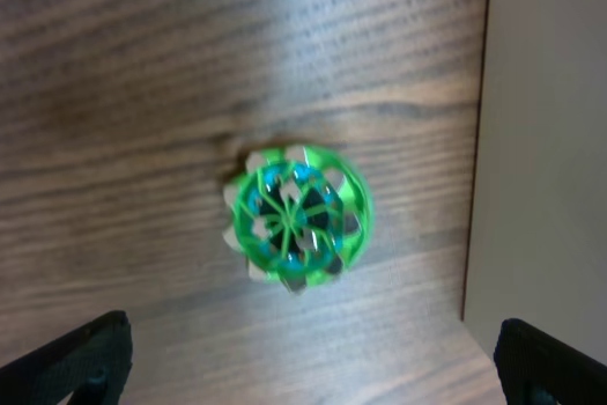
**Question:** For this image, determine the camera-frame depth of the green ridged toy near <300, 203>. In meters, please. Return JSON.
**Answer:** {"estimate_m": 0.13}

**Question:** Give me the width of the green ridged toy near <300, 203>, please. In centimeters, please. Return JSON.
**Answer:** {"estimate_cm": 5}

